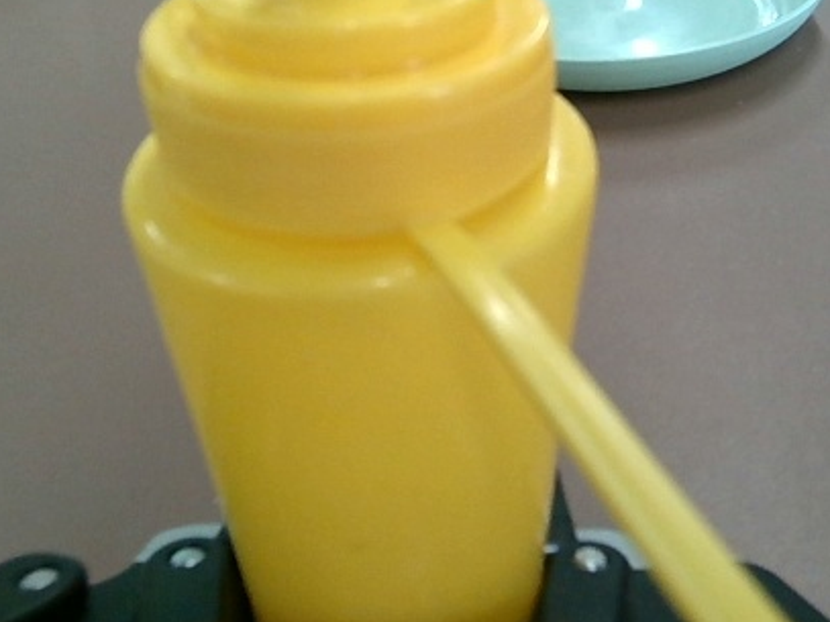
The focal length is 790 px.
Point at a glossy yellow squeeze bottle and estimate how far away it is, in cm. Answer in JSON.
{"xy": [349, 76], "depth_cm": 6.9}
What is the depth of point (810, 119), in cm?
31.3
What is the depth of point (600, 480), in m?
0.066
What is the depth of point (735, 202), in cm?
27.7
